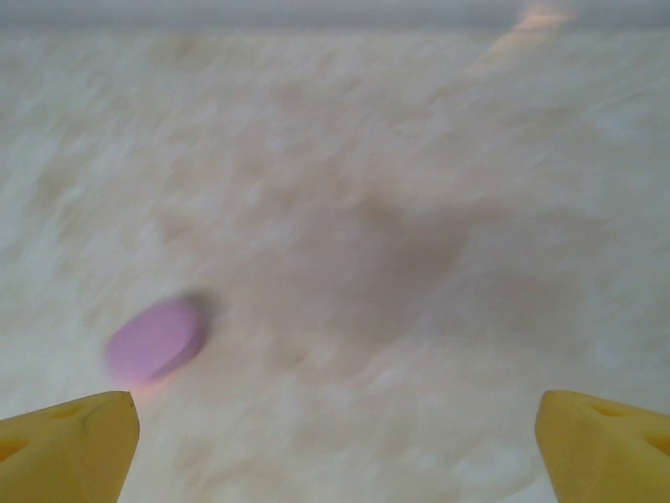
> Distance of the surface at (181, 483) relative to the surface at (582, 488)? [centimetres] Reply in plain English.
Close to 23.1 cm.
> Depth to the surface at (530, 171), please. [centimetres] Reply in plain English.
It's 32.7 cm away.
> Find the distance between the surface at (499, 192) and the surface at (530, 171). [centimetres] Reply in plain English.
It's about 3.4 cm.
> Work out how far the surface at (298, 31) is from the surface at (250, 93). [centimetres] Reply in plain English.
That's roughly 10.1 cm.
